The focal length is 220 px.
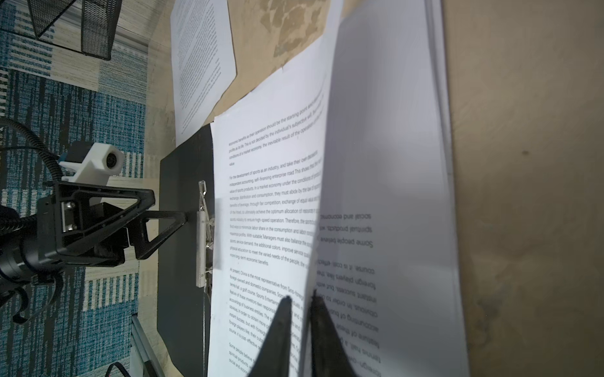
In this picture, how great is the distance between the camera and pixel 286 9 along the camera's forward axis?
0.173 meters

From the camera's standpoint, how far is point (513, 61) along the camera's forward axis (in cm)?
7.9

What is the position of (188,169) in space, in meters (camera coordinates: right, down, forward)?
(-0.165, -0.026, 0.317)

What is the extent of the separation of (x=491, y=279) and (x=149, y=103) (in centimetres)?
71.0

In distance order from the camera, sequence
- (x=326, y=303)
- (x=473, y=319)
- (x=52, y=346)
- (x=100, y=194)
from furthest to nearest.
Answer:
(x=52, y=346) → (x=100, y=194) → (x=326, y=303) → (x=473, y=319)

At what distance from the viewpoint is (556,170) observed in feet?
0.234

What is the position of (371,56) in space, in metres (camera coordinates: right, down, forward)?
(0.037, -0.066, 0.116)

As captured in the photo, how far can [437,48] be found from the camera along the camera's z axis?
96 mm

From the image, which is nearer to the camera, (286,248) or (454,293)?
(454,293)

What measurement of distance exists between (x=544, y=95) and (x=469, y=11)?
4.3 centimetres

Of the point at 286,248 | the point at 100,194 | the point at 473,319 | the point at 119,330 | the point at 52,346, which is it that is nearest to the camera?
the point at 473,319

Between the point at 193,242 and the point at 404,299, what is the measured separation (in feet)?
0.877

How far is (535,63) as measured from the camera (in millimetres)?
75

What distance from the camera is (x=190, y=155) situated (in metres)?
0.311

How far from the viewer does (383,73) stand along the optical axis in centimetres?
11.2

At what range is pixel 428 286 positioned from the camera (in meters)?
0.094

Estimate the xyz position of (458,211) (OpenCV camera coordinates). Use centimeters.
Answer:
(6.4, 0.9, 8.9)

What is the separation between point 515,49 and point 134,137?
2.634 feet

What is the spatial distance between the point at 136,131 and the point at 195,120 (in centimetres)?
47.6

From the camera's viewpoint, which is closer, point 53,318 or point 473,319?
point 473,319

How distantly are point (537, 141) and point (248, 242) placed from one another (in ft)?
0.593

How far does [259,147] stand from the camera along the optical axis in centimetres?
18.4

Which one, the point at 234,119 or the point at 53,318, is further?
the point at 53,318
